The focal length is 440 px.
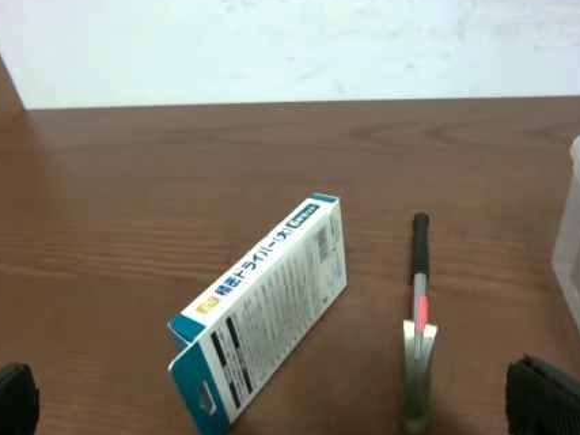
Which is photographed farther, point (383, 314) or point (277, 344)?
point (383, 314)

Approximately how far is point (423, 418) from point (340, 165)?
0.285 meters

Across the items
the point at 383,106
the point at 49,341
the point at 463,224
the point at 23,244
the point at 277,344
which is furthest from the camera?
the point at 383,106

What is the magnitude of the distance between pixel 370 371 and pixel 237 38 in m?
0.467

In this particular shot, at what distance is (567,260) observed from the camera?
0.962 ft

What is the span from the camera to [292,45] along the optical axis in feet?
1.887

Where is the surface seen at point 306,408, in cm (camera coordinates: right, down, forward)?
(1.0, 11.1, 25.5)

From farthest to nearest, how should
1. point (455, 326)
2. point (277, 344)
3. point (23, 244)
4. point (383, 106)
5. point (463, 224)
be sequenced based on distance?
point (383, 106), point (23, 244), point (463, 224), point (455, 326), point (277, 344)

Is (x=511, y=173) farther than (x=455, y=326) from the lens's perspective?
Yes

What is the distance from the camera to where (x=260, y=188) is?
1.476ft

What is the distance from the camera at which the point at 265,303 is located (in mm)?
244

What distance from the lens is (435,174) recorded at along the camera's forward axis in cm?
44.0

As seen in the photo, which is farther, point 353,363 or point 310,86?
point 310,86

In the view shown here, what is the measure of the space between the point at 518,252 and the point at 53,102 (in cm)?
67.3

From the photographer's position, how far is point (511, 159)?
0.451 meters

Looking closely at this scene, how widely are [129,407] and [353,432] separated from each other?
13.5 centimetres

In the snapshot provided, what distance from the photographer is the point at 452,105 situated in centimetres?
56.6

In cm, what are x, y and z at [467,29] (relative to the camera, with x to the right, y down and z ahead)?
(21.3, -22.5, 53.0)

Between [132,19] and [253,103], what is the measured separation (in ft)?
0.629

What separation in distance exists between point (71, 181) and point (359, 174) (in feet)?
1.051

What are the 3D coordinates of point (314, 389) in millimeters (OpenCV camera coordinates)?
(15, 104, 264)

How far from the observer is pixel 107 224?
0.420 meters

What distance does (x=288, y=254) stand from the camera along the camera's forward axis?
0.826 ft
